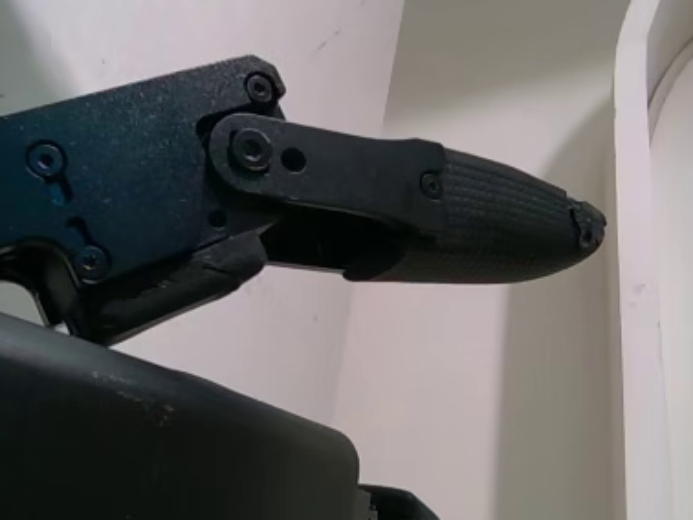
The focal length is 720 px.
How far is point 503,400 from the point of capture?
1.068 m

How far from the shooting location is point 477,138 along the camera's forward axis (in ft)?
4.050

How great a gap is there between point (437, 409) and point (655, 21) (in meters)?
0.604

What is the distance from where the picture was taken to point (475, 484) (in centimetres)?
103.5

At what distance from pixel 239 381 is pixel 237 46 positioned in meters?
0.225

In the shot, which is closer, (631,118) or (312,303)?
(312,303)

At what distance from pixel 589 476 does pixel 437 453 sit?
0.209 metres

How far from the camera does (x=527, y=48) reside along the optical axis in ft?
4.182

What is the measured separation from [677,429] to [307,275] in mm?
571

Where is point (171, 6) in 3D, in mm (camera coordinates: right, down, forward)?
(-96, -138, 386)

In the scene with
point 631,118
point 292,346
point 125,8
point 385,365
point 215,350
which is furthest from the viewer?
point 385,365

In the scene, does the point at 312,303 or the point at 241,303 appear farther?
the point at 312,303

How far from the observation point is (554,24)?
127.7 cm

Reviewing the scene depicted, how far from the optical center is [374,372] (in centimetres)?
113.0

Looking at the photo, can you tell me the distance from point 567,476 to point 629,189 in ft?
1.354

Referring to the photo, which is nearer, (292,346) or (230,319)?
(230,319)

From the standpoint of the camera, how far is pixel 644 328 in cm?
78.0

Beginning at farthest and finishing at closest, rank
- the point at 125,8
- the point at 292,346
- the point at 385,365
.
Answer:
the point at 385,365, the point at 292,346, the point at 125,8

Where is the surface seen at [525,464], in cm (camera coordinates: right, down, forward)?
(24.9, 28.7, 102.7)

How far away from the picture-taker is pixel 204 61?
0.424 m

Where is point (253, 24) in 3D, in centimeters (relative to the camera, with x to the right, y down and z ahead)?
(-6.4, -16.1, 48.9)

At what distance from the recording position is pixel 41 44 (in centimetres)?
28.8

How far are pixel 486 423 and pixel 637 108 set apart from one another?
480mm
